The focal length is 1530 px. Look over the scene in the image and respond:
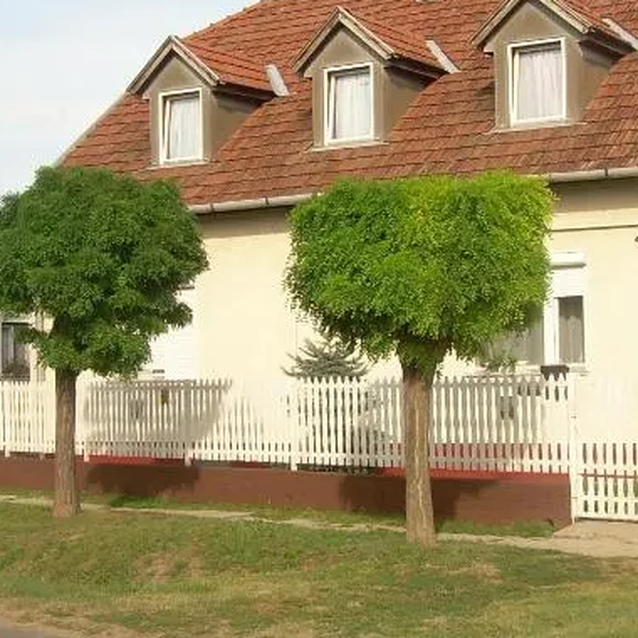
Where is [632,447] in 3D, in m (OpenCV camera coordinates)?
(3.07, 1.26, 15.04)

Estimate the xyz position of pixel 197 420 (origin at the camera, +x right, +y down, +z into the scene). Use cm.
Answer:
(-149, 124, 1889)

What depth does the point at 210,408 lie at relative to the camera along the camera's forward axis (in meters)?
18.8

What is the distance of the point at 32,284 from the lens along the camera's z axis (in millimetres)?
15419

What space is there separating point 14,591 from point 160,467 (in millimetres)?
5948

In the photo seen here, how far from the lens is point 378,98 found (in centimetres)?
2104

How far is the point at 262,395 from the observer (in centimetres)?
1816

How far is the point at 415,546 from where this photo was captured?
544 inches

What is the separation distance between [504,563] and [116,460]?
8.10m

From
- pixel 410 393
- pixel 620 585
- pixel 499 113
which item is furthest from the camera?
pixel 499 113

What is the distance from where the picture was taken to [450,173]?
64.2ft

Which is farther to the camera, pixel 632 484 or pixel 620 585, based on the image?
pixel 632 484

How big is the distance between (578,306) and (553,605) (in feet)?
27.0

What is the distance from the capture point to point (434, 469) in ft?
54.2

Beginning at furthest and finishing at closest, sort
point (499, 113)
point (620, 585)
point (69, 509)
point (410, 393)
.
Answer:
point (499, 113), point (69, 509), point (410, 393), point (620, 585)

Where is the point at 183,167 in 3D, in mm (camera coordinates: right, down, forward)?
(-2006, -2254, 22730)

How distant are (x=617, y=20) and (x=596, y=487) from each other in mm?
8002

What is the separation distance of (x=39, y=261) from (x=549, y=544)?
228 inches

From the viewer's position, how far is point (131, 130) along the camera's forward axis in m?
24.7

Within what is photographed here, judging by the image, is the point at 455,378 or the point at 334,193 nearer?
the point at 334,193

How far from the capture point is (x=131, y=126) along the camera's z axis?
24.8 m

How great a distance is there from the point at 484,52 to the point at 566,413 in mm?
7206
